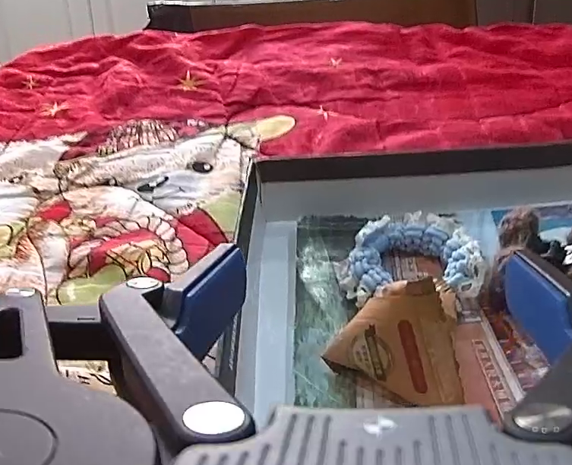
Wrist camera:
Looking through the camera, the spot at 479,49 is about 20.6 in away.
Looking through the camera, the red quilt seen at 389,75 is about 18.4 in away.
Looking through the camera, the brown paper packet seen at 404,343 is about 7.7 in away.
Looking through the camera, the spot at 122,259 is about 11.7 in away.
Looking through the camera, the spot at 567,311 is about 4.1 in away.
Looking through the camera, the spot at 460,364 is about 8.7 in away.
